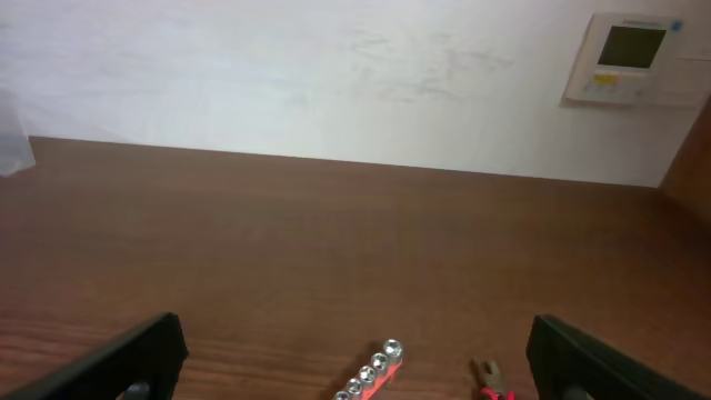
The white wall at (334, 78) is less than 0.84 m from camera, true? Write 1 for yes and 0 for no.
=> 1
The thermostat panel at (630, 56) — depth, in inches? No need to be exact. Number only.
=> 20
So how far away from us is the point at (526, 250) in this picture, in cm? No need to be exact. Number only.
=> 43
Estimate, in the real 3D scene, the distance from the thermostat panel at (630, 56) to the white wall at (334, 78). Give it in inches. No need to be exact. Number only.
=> 17
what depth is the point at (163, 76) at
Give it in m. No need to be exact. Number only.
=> 0.57
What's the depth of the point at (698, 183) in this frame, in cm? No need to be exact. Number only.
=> 56
